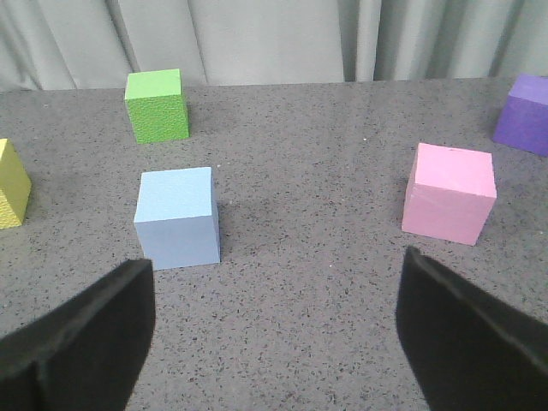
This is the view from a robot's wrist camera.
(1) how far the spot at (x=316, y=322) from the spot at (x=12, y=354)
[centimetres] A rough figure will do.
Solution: 28 centimetres.
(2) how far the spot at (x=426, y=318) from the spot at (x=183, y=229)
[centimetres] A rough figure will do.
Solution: 26 centimetres.
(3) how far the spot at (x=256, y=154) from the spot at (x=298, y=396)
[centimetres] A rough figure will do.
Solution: 27 centimetres.
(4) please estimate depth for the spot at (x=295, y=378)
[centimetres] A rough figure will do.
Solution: 29 centimetres.
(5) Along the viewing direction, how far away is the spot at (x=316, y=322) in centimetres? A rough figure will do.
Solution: 32 centimetres.
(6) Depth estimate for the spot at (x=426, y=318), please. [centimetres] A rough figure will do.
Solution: 10 centimetres.
